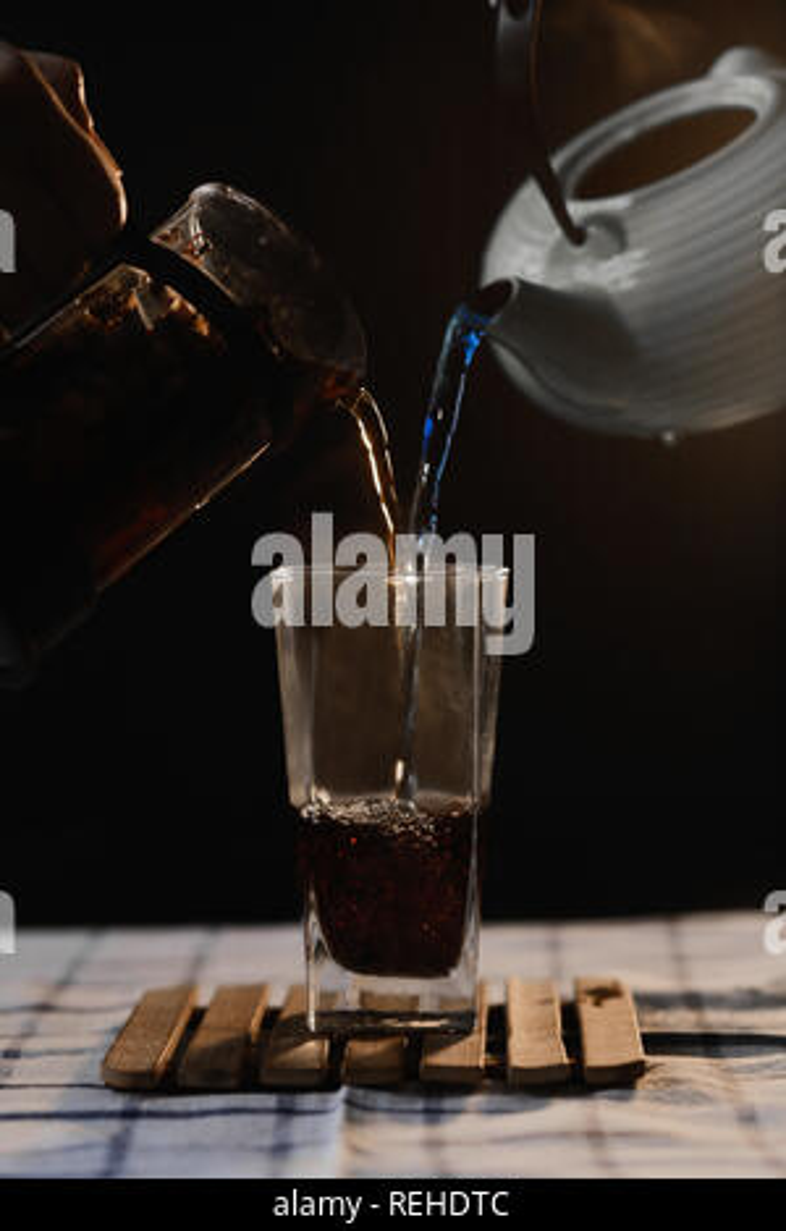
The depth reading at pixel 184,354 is 27 in.
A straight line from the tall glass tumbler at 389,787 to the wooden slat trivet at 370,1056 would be 3 in long.
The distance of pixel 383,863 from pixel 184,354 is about 7 in.
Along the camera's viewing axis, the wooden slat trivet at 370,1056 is 28 in out.
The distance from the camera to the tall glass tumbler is 30 in.
